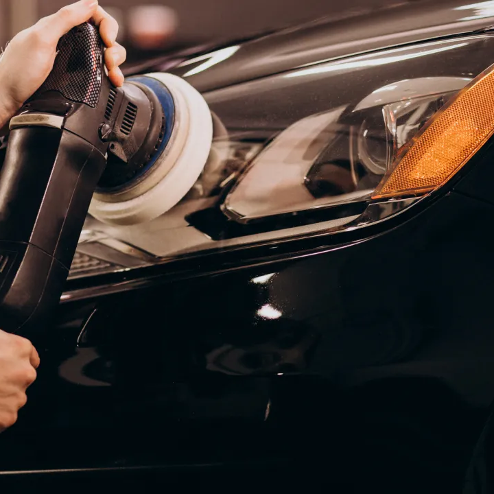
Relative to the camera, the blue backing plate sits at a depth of 128.2 cm.
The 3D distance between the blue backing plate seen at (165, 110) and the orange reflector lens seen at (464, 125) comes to 33.4 cm.
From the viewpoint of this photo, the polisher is 116.5 cm away.
